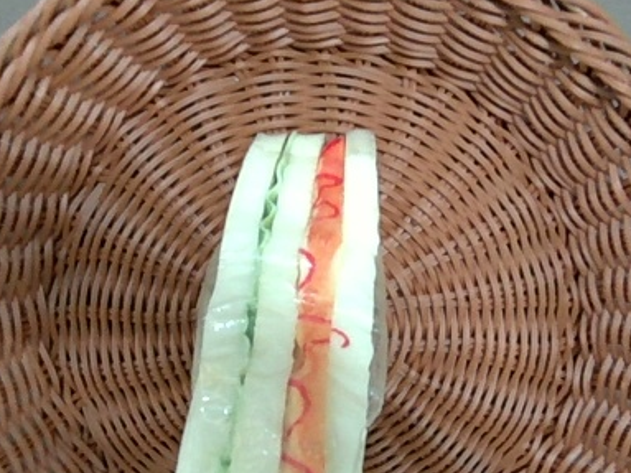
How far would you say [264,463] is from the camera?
15.9 cm

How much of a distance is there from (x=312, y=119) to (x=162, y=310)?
98 mm

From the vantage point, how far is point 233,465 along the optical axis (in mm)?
158

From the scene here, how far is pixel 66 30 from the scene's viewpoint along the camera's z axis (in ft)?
0.705

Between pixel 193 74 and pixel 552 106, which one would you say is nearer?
pixel 552 106

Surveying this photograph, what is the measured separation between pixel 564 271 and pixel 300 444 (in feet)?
0.497

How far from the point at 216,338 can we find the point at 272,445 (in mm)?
36

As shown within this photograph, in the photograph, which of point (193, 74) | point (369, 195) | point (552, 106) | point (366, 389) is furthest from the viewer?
point (193, 74)

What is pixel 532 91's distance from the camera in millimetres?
238

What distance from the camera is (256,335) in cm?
17.9

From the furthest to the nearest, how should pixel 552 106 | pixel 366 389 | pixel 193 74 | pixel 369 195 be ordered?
1. pixel 193 74
2. pixel 552 106
3. pixel 369 195
4. pixel 366 389

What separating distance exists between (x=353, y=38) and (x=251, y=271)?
11.0 centimetres

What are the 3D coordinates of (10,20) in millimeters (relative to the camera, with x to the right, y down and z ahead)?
(-125, -88, 269)

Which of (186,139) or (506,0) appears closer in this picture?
(506,0)

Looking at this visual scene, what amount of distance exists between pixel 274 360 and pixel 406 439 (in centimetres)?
11.6

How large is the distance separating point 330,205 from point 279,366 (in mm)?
54

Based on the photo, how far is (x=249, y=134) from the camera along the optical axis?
10.13 inches

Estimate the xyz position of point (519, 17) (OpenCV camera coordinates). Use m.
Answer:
(0.068, -0.073, 0.218)

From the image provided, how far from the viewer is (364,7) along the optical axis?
23.5 centimetres

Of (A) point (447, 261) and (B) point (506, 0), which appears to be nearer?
(B) point (506, 0)

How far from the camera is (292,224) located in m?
0.197

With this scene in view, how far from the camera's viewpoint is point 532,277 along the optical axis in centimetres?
26.1

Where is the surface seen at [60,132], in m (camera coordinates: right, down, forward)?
(-0.095, -0.038, 0.241)
